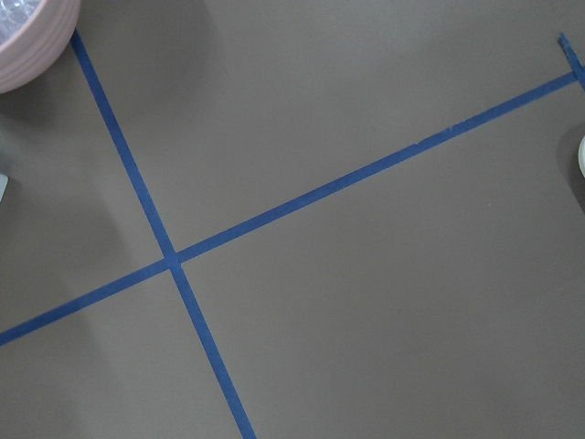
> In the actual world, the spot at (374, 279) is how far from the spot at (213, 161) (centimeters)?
17.0 cm.
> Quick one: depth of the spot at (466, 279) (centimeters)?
36.2 cm.
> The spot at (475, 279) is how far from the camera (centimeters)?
36.2 cm.
